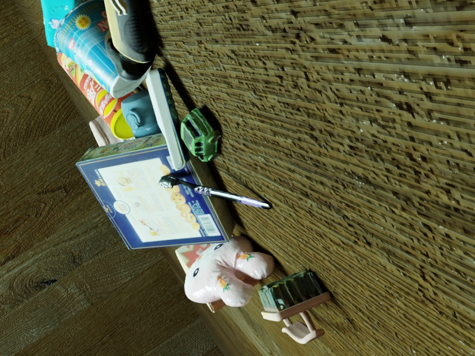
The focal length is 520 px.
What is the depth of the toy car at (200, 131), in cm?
61.0
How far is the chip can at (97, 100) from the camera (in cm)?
88.7
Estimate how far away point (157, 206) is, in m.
0.74
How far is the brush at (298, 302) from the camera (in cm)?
60.8
